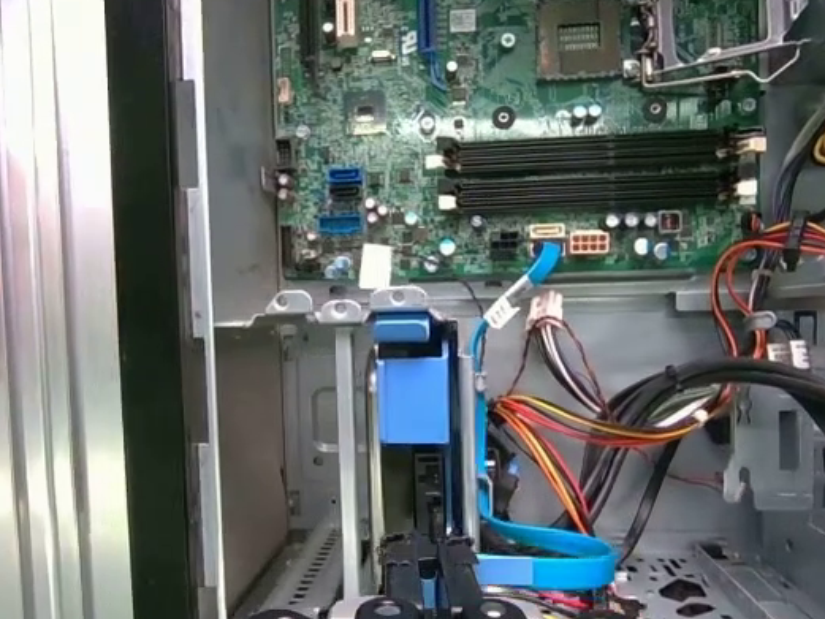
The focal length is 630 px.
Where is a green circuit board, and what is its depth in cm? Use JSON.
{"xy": [366, 108], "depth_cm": 33.2}
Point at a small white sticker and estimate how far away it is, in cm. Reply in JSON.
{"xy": [377, 255], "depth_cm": 28.6}
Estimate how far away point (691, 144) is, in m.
0.310
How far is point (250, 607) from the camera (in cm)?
25.6
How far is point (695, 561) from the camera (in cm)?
32.3
